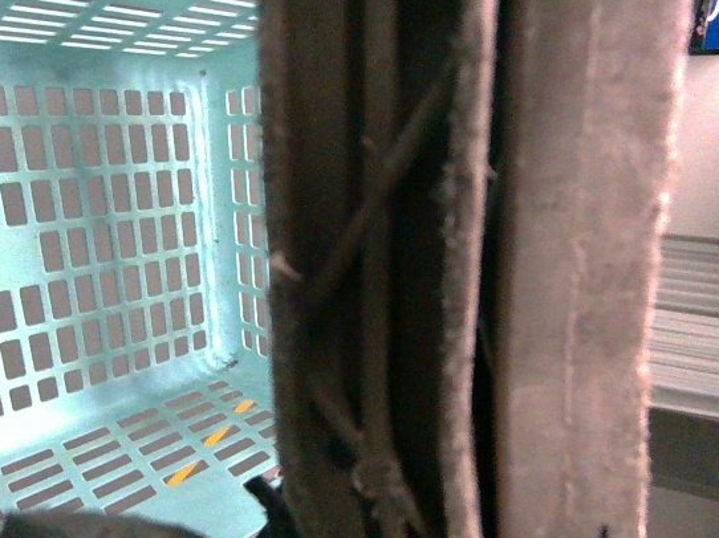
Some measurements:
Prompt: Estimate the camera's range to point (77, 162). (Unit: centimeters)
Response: approximately 28.1 cm

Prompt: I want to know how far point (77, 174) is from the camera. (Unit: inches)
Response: approximately 11.1 in

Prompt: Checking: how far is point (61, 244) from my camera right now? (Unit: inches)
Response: approximately 11.2 in

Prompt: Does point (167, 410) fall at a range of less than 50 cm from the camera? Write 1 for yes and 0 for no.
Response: 1

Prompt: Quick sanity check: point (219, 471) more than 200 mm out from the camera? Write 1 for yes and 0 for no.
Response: 1

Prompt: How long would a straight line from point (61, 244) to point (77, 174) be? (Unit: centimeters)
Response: approximately 3.9 cm

